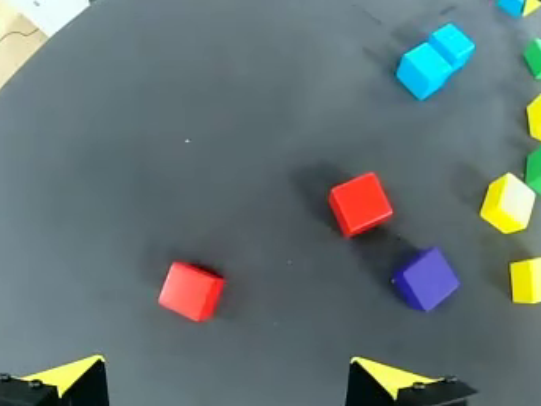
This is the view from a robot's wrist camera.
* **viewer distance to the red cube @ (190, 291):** 19.9 centimetres
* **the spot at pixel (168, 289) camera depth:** 20.1 centimetres
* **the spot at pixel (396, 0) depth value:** 27.5 centimetres
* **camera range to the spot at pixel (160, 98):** 27.1 centimetres
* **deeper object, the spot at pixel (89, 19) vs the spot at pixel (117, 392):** the spot at pixel (89, 19)
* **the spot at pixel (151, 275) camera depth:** 23.4 centimetres
